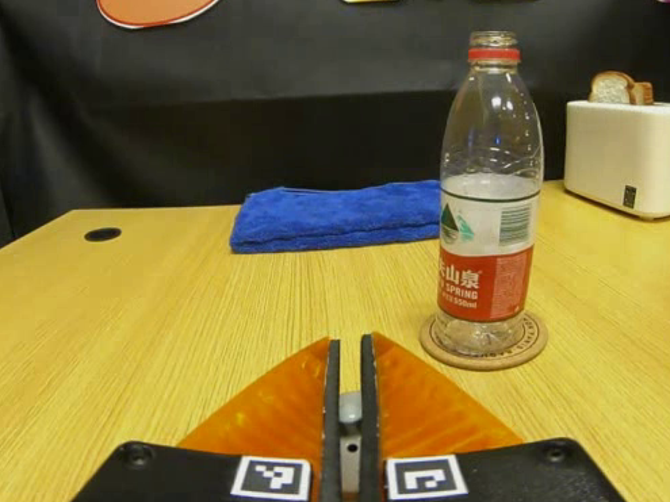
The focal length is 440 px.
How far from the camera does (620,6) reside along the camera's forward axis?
47.6 centimetres

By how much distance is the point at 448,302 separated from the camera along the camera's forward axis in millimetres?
258

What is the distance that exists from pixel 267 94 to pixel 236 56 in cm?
8.4

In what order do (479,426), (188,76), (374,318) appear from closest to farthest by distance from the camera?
(479,426) → (374,318) → (188,76)

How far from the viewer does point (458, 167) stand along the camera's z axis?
0.217 meters

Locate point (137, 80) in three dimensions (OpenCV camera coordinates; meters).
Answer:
(-0.318, -0.287, 0.580)

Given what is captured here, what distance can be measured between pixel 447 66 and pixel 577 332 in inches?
18.10

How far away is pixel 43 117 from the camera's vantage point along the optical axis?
626 mm

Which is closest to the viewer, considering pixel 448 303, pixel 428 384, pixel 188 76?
pixel 428 384

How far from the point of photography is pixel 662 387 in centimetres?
19.2

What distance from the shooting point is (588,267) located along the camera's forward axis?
1.159ft

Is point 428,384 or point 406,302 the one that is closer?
point 428,384

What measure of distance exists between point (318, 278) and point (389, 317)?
0.096 metres

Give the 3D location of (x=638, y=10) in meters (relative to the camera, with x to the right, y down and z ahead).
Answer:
(0.506, -0.417, 0.474)

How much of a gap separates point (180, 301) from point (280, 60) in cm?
41.5

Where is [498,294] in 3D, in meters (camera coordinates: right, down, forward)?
(0.094, 0.032, 0.241)

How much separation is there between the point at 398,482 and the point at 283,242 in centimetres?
39.8

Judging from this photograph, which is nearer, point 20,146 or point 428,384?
point 428,384

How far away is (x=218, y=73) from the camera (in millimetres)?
572

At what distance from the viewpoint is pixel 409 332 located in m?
0.306

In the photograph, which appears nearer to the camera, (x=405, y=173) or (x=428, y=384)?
(x=428, y=384)

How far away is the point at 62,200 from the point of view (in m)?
0.680

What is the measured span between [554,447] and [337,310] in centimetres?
27.0
